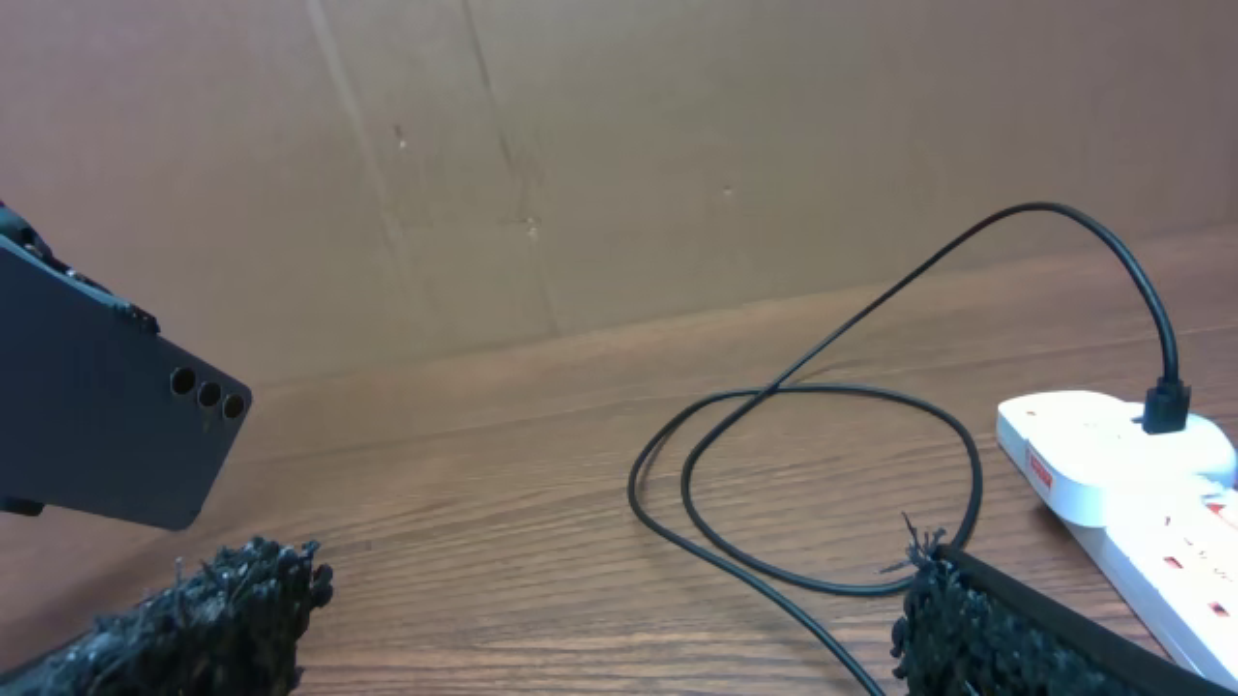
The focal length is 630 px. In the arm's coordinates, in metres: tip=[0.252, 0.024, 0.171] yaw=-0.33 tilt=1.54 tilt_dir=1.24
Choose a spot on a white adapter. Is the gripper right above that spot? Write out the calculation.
White adapter: at (1136, 486)
Going straight down, the gripper lands: below the image
Error right in the image: about 0.188 m
Error up in the image: about 0.134 m
Image right, in the arm's axes = (cos(yaw), sin(yaw)) = (cos(-0.33), sin(-0.33)) = (0.946, -0.324)
Image up, in the arm's axes = (-sin(yaw), cos(yaw)) = (0.324, 0.946)
Move = error right * image right + error up * image up = 0.188 * (0.946, -0.324) + 0.134 * (0.324, 0.946) = (0.221, 0.066) m
New position = tip + move = (0.252, 0.024) + (0.221, 0.066) = (0.473, 0.090) m
Length of the move = sqrt(0.221^2 + 0.066^2) = 0.231 m
Lined up (within 0.02 m)? 0.231 >= 0.02, so no
